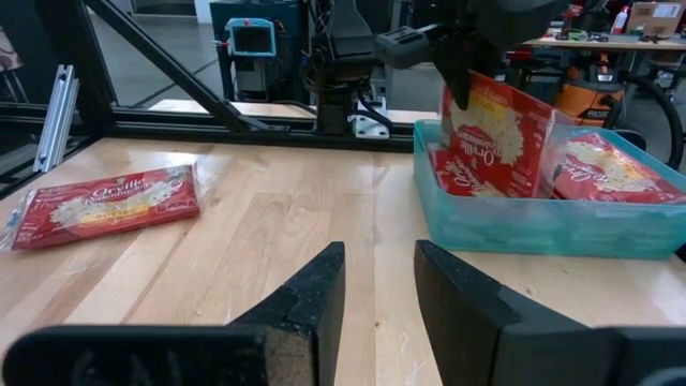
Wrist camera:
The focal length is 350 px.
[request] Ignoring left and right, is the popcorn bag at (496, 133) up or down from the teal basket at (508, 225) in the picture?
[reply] up
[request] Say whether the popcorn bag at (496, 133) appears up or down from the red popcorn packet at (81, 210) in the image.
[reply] up
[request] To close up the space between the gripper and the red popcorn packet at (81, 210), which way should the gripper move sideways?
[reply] left
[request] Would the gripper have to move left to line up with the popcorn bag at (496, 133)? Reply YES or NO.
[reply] NO
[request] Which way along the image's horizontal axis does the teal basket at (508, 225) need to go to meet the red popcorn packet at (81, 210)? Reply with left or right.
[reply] left
